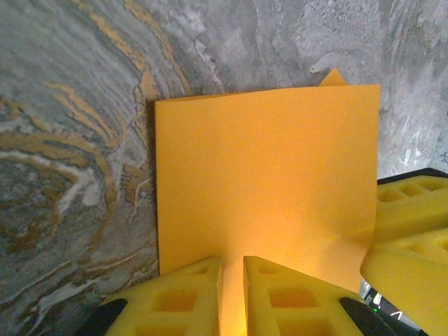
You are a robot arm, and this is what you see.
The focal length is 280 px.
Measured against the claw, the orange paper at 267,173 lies right.
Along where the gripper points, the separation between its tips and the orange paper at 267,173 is 1.2 cm.
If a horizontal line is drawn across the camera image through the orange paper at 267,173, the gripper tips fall below it.
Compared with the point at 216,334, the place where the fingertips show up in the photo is higher.
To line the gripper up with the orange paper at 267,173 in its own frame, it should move 1.2 cm right and 3.1 cm up.
